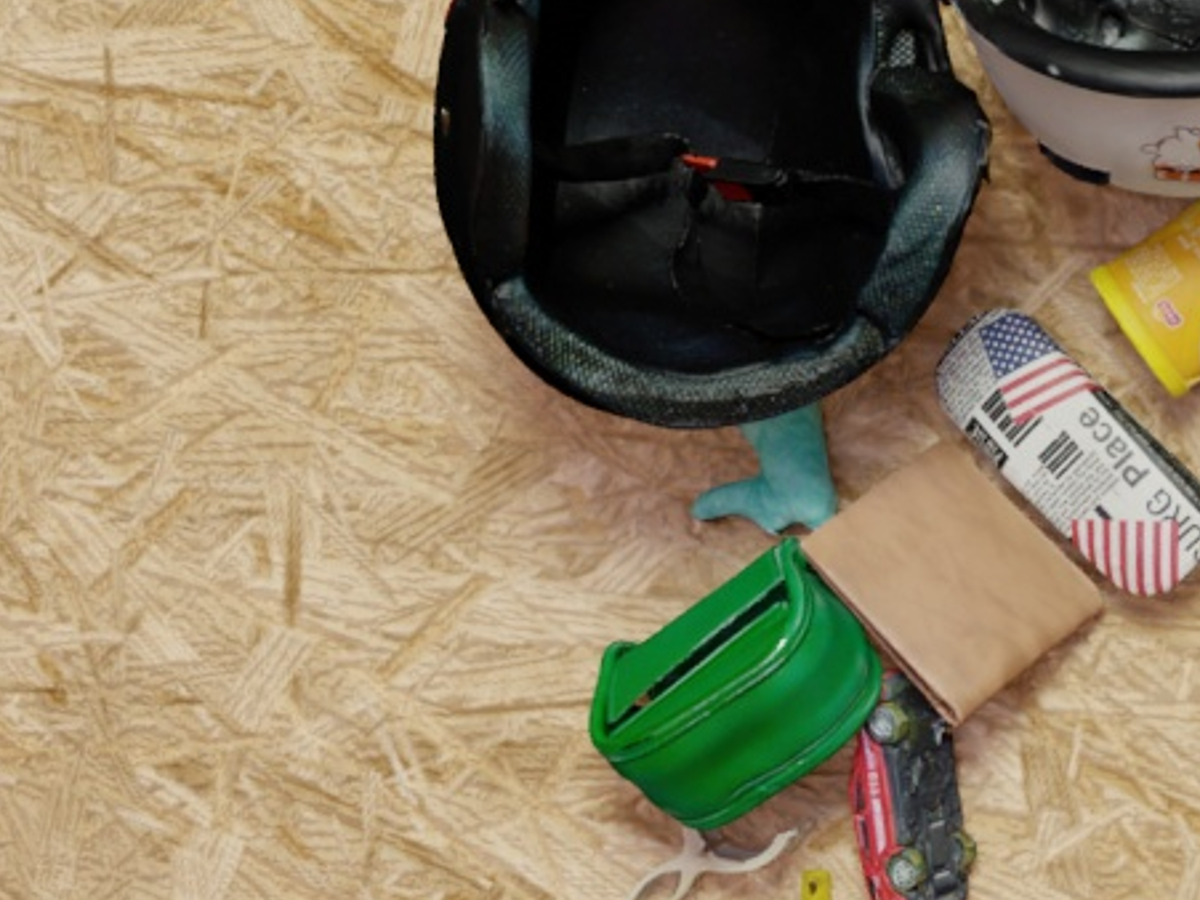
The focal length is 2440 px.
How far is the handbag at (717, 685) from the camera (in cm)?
115.5
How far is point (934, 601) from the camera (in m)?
1.140
